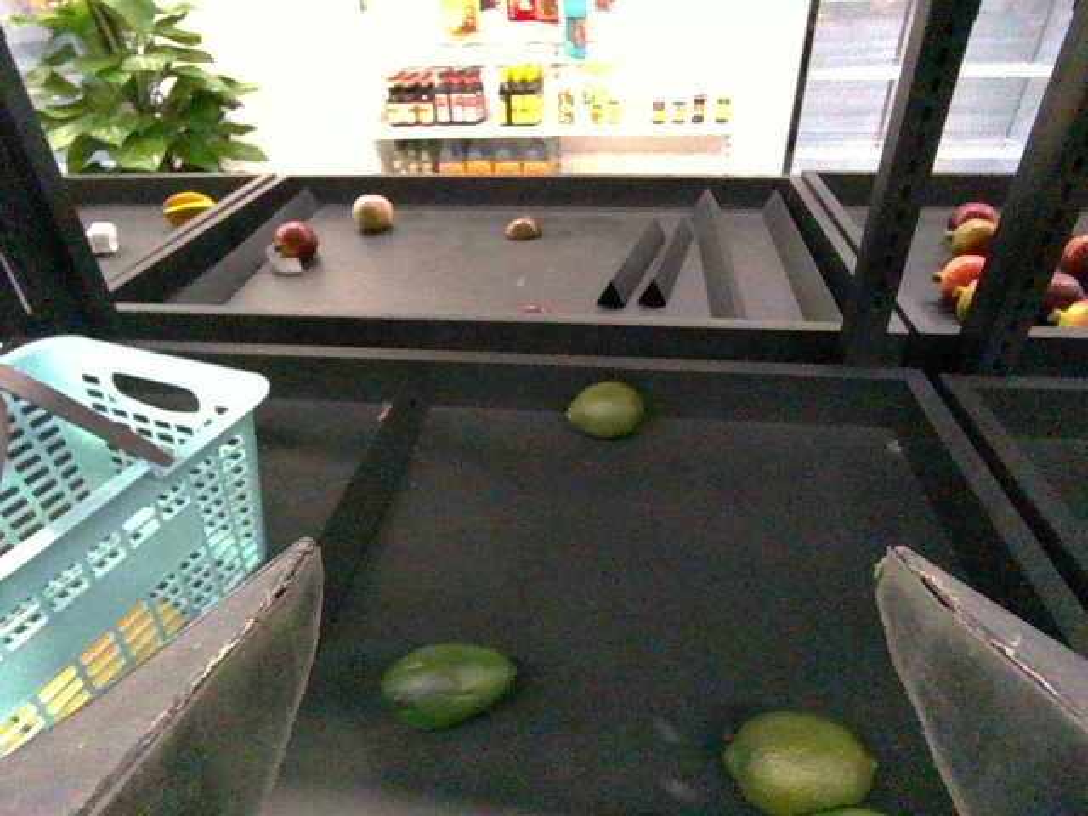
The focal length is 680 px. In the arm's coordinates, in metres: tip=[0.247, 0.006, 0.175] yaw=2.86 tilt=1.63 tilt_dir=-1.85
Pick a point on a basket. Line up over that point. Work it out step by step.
Basket: pixel (102, 510)
Where the gripper would land: below the picture
Gap right in the picture ≈ -0.271 m
Gap up in the picture ≈ 0.243 m
Picture right, in the arm's axes = (cos(yaw), sin(yaw)) = (cos(2.86), sin(2.86)) = (-0.961, 0.278)
Picture up, in the arm's axes = (-sin(yaw), cos(yaw)) = (-0.278, -0.961)
Move = gap right * picture right + gap up * picture up = -0.271 * (-0.961, 0.278) + 0.243 * (-0.278, -0.961) = (0.193, -0.309) m
Target = tip + move = (0.247, 0.006) + (0.193, -0.309) = (0.440, -0.303) m
Distance to move = sqrt(0.193^2 + (-0.309)^2) = 0.364 m
Lined up to begin with (within 0.02 m)? 0.364 >= 0.02, so no
